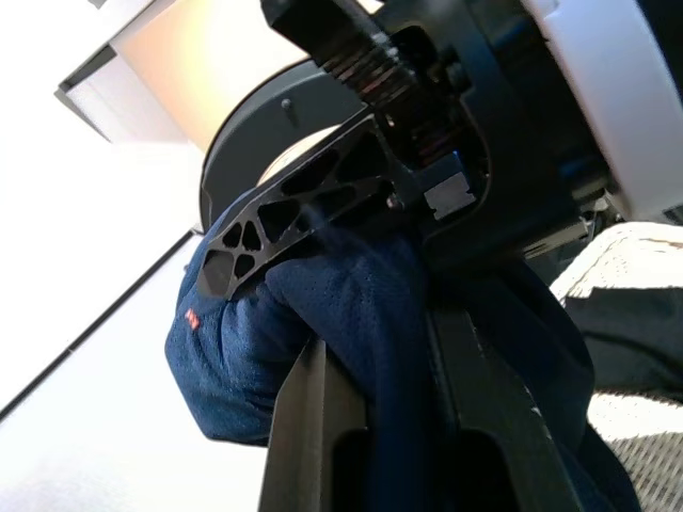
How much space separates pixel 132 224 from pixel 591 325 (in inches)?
63.57

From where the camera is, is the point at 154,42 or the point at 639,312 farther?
the point at 154,42

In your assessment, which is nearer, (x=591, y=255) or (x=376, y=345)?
(x=376, y=345)

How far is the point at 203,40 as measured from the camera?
0.612 m

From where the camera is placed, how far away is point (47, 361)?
1.541m

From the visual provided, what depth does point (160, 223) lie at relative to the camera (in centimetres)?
167.4

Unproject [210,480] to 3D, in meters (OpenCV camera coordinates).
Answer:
(-0.264, 0.459, 0.864)

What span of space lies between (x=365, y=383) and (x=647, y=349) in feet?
1.166

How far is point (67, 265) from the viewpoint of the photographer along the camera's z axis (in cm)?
150.4

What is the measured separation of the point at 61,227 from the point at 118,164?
0.980 ft

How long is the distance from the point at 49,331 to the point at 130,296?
296 mm

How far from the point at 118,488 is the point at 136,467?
0.172 feet

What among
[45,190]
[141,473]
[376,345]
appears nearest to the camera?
[376,345]

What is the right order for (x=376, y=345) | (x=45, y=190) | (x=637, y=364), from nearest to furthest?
(x=376, y=345), (x=637, y=364), (x=45, y=190)

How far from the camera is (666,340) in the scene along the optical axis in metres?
0.328

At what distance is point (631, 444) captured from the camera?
32.5cm

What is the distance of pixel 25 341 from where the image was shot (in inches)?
58.22

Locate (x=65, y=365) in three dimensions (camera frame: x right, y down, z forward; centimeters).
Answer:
(-99.1, 38.2, 150.8)

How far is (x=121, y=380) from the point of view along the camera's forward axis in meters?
1.265

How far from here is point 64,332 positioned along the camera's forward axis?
5.096ft

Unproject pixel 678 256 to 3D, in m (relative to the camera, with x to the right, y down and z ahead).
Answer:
(0.334, -0.004, 0.406)

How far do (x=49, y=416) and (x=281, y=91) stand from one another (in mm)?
1445

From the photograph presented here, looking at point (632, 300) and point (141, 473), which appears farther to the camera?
point (141, 473)
